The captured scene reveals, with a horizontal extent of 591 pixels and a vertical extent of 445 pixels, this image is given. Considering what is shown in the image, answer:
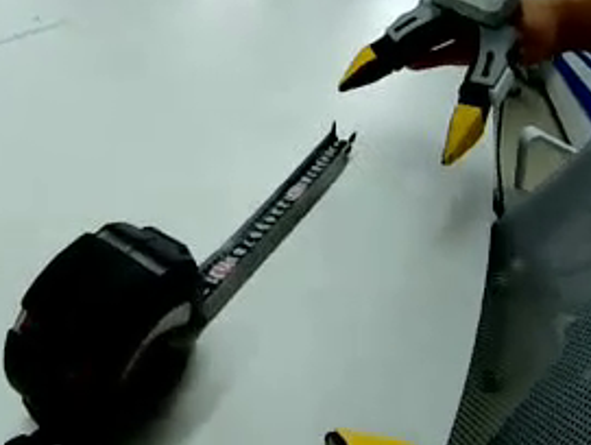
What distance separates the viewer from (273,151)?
1.294 ft

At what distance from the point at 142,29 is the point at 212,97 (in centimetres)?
22.2

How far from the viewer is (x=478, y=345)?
294 mm

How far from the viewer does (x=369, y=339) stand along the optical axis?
26.8 centimetres

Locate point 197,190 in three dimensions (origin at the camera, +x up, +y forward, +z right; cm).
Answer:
(2.3, 32.5, -7.0)

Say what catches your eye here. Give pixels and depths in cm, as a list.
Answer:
- blade [275, 210]: 31.6 cm
- case [107, 330]: 13.2 cm

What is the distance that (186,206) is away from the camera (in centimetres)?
30.9

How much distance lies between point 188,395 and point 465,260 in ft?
0.811

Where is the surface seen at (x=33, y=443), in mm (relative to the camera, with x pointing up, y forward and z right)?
(-96, 155, -103)

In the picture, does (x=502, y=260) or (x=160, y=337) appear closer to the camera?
(x=160, y=337)

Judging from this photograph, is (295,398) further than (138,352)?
Yes

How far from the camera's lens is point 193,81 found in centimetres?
46.5

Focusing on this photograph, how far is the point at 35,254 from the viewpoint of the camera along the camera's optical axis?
0.777 ft

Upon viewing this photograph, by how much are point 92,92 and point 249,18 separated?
1.310 ft

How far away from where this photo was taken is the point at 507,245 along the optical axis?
1.290 ft

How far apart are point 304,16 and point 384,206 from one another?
0.569 metres

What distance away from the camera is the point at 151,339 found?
148 mm
